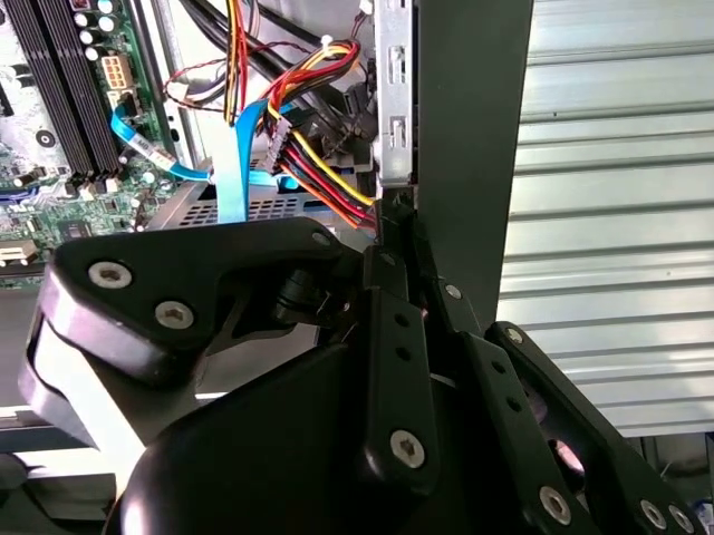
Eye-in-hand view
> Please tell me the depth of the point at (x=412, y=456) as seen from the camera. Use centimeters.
6.4 cm
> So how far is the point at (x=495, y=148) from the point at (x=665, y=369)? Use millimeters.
436 mm
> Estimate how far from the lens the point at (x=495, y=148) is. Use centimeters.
15.6 cm
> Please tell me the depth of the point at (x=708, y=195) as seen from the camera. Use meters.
0.358 m
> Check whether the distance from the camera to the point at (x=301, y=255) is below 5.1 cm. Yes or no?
no
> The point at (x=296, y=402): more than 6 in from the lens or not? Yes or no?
no
